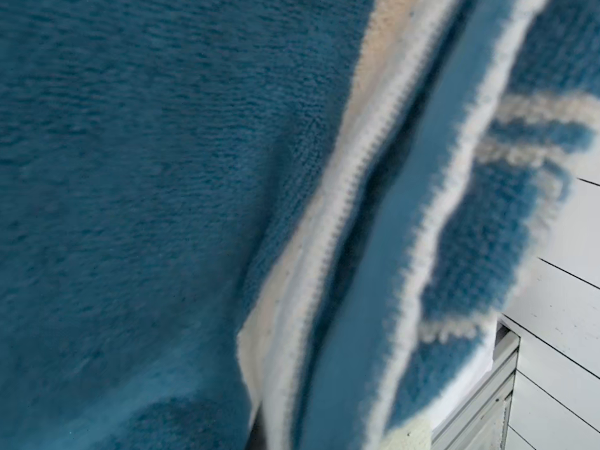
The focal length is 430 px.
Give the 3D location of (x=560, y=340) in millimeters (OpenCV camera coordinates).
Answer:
(239, 96, 399)

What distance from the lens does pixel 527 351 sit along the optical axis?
1.425ft

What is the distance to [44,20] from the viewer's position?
68 millimetres

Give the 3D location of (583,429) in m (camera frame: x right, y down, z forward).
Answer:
(0.267, 0.177, 0.420)

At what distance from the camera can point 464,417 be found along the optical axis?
408mm

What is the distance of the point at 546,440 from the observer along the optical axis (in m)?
0.460

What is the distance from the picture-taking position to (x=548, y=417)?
44.6 cm

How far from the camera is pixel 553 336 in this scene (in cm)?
40.5

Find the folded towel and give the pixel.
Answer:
(42,159)

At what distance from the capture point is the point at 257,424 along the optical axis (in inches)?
3.38

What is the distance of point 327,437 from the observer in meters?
0.082
